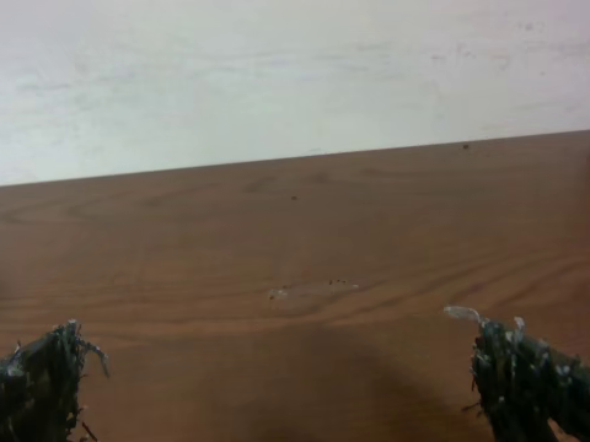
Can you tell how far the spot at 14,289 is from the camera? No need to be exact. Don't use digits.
thirty-seven centimetres
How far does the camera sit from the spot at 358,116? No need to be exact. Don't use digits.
fifty-eight centimetres
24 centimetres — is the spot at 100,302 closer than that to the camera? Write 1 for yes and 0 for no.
0
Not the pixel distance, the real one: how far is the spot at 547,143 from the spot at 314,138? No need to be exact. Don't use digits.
thirty-five centimetres
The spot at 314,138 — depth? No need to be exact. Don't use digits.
fifty-nine centimetres
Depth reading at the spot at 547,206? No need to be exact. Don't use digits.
forty-six centimetres
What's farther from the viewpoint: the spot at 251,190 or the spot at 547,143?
the spot at 547,143
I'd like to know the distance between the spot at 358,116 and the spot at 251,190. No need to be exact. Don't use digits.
nineteen centimetres
